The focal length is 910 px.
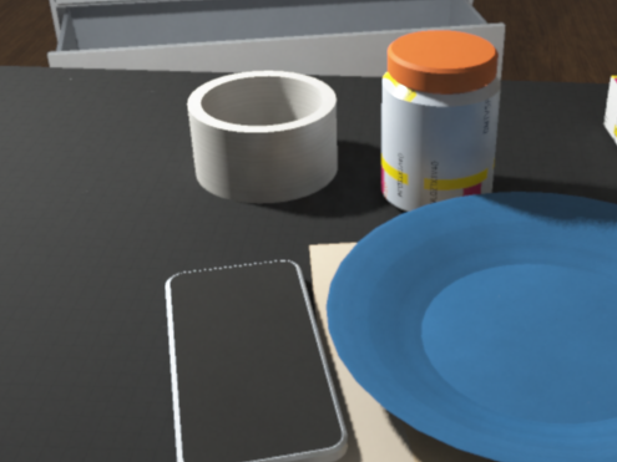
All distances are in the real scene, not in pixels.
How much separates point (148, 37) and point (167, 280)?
150.3cm

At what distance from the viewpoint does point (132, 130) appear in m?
0.652

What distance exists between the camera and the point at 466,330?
0.439 m

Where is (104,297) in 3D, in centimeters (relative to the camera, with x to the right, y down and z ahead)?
(-10.5, 3.4, 48.5)

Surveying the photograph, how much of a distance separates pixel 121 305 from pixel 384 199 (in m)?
0.174

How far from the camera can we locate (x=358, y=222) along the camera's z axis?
0.538 m

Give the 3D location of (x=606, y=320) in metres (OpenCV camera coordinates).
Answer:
(0.148, 0.045, 0.441)

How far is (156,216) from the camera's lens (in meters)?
0.552

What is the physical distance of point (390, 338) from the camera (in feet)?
1.402

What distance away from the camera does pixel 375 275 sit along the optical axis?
46.0cm

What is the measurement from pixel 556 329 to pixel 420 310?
0.068m

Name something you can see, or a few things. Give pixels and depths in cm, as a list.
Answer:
- jar [439, 117]: 49.6 cm
- plate [556, 333]: 43.4 cm
- phone [249, 375]: 41.2 cm

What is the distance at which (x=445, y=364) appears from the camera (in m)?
0.419

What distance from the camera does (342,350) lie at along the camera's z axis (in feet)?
1.316
